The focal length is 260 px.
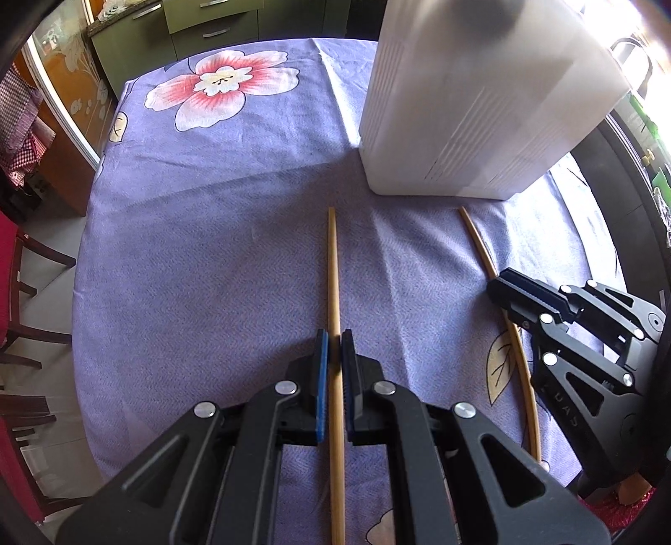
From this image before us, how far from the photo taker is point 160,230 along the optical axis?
136mm

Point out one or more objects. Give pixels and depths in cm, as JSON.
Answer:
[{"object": "worktop", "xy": [210, 260], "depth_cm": 13.4}, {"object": "chopstick", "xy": [334, 268], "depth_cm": 13.8}]

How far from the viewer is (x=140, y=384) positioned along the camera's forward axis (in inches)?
4.21

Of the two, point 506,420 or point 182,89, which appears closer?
point 506,420

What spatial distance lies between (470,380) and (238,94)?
11.31 inches

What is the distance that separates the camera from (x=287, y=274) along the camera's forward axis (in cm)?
13.7

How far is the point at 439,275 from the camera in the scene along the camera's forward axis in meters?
0.147

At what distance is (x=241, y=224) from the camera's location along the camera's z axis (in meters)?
0.143

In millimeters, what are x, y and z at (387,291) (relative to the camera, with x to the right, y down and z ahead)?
(30, 9, 140)

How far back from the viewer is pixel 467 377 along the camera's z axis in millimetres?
130

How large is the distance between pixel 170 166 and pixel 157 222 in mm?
49

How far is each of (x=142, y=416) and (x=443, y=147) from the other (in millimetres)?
222

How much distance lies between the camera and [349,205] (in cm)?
15.4

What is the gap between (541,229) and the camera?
17.4cm

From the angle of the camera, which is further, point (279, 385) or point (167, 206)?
point (167, 206)

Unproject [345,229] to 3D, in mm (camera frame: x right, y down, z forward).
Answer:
(7, -26, 148)

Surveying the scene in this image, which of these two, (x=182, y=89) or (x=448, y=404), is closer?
(x=448, y=404)
